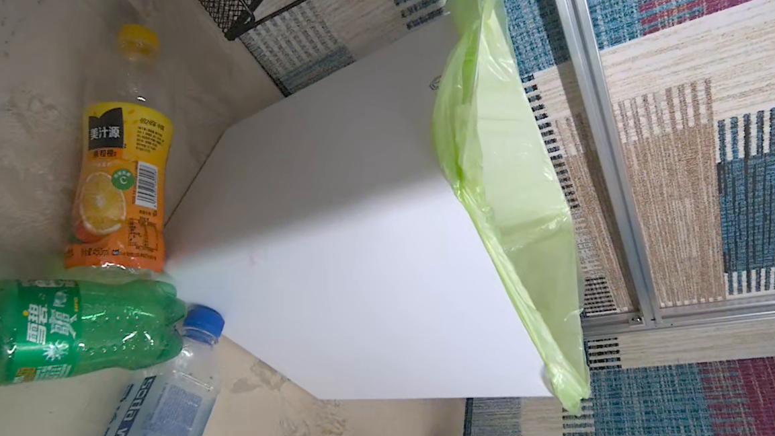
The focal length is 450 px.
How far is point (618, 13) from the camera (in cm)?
50.0
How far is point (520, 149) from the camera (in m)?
0.480
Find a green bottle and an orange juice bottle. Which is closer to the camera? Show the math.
Green bottle: at (20, 330), depth ≈ 26.8 cm
Orange juice bottle: at (128, 126), depth ≈ 35.1 cm
Comparison: 26.8 < 35.1
Closer to the camera: green bottle
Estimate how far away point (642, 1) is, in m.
0.486
